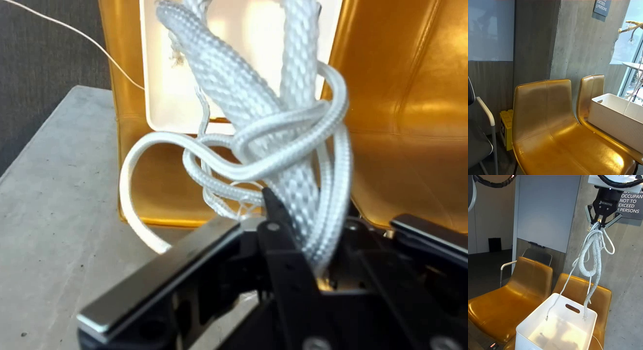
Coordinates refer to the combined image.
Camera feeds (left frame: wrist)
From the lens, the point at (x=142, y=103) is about 76.4 cm away.
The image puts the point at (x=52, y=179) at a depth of 90.0 cm.
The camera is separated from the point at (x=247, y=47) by 60.9 cm.
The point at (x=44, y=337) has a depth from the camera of 53.4 cm.
